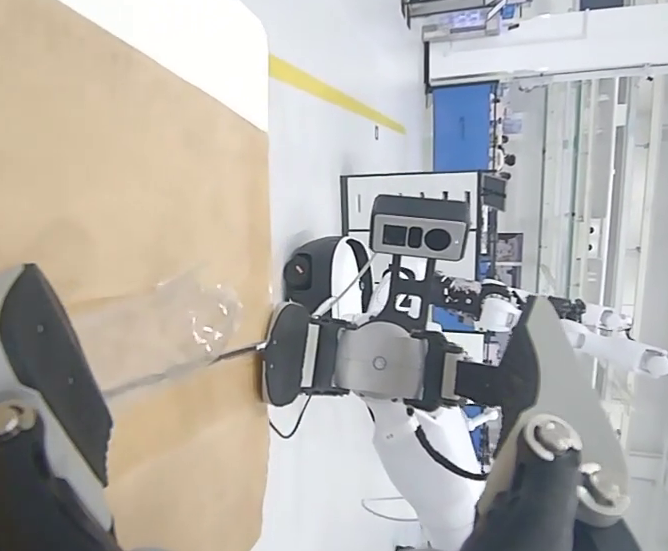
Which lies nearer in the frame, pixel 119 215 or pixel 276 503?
pixel 119 215

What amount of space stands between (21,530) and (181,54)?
1.482 feet

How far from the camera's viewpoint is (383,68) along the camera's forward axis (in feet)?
13.803

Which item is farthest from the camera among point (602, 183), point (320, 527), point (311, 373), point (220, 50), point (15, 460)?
point (602, 183)

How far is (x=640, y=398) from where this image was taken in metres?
7.612

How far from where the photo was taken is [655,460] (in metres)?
7.328

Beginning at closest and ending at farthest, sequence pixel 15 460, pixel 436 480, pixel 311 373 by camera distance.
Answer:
pixel 15 460
pixel 311 373
pixel 436 480

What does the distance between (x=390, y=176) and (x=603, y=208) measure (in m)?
5.934

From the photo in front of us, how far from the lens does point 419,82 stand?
627.0 cm

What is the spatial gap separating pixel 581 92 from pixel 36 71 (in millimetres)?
8932

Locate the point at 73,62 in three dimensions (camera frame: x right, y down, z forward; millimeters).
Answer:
(-79, -65, 137)

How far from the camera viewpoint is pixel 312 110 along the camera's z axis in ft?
8.625

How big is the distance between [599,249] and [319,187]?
6.462 meters

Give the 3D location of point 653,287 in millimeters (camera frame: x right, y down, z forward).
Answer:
(4628, 180, 7252)

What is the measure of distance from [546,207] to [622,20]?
2996 millimetres

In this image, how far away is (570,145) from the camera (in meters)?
7.768

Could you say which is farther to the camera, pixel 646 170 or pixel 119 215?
pixel 646 170

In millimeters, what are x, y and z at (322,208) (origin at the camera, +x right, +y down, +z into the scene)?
(-66, -394, 2825)

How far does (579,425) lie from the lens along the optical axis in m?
0.085

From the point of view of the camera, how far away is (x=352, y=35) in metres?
3.309

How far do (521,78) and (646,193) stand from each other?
2.523 metres

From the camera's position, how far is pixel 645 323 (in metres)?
7.350

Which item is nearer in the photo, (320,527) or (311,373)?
(311,373)
